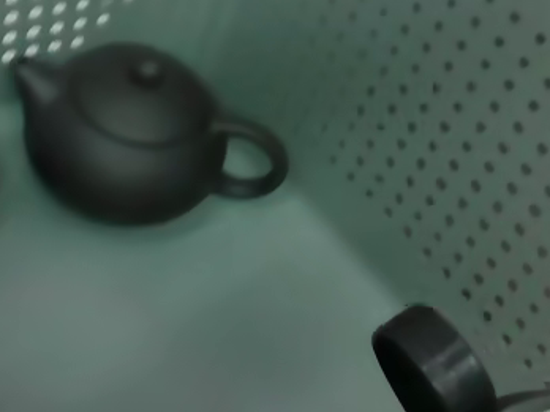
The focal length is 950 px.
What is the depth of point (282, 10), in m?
0.381
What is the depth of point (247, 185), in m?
0.395
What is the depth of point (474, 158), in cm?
32.7
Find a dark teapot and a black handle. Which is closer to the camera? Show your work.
Dark teapot: pixel (128, 134), depth ≈ 35.7 cm
Black handle: pixel (234, 187), depth ≈ 39.4 cm
Compare the depths: 35.7 < 39.4
Closer: dark teapot
